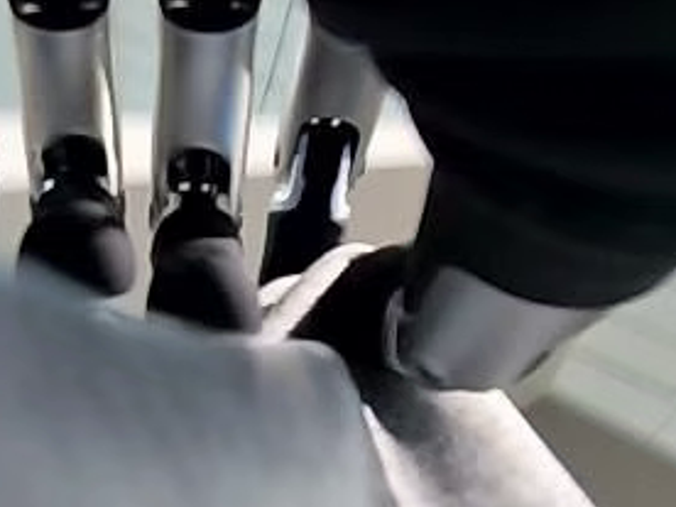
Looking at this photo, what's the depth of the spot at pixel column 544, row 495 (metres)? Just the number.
0.101
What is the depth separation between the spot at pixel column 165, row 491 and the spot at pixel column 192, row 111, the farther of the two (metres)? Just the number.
0.053
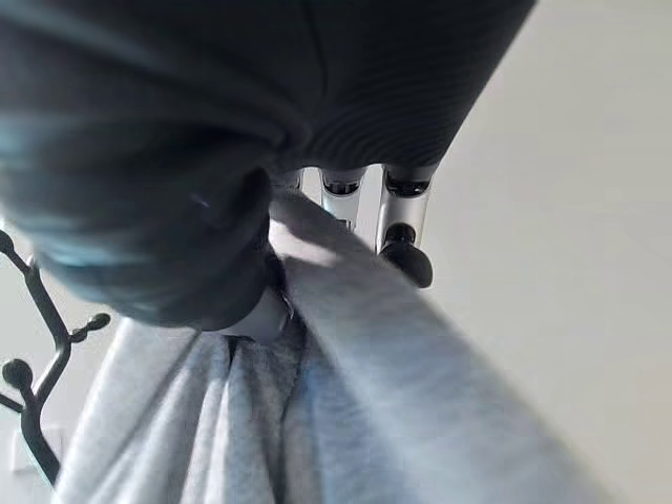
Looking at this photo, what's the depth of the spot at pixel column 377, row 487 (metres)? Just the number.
0.071
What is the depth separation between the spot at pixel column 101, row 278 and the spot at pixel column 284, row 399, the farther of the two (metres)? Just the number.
0.023
